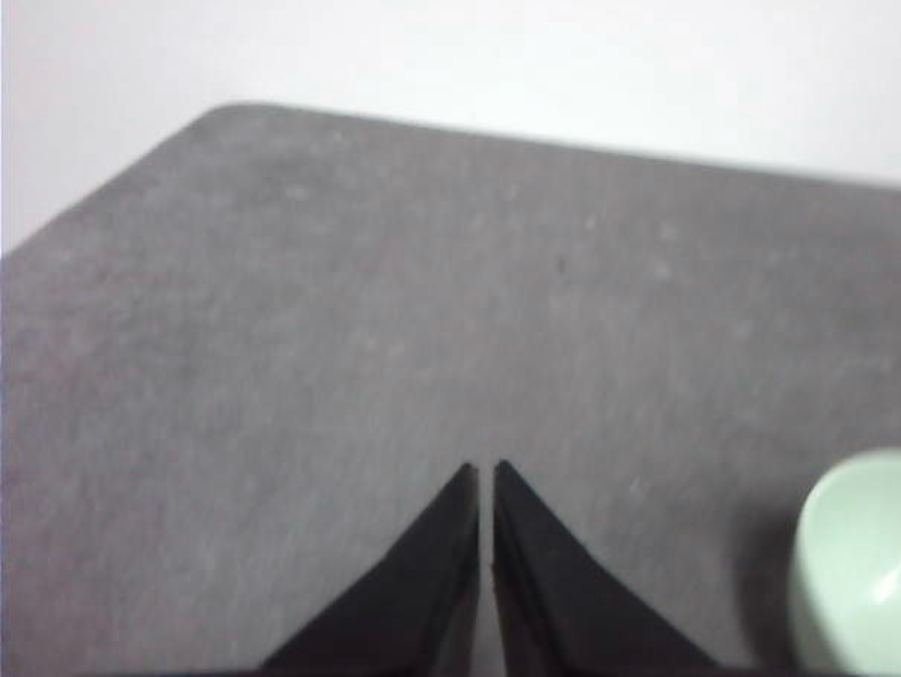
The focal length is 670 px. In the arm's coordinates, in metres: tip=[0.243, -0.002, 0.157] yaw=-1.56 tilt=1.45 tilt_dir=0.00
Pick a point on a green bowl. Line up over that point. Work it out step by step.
Green bowl: at (870, 573)
Going straight down, the gripper lands: below the picture
Offset right in the picture: about 0.157 m
Offset up in the picture: about 0.087 m
Picture right, in the arm's axes = (cos(yaw), sin(yaw)) = (cos(-1.56), sin(-1.56)) = (0.011, -1.000)
Picture up, in the arm's axes = (-sin(yaw), cos(yaw)) = (1.000, 0.011)
Move = offset right * picture right + offset up * picture up = 0.157 * (0.011, -1.000) + 0.087 * (1.000, 0.011) = (0.089, -0.156) m
Target = tip + move = (0.243, -0.002) + (0.089, -0.156) = (0.332, -0.158) m
Length of the move = sqrt(0.089^2 + (-0.156)^2) = 0.180 m
Lined up already (within 0.02 m)? 0.180 >= 0.02, so no
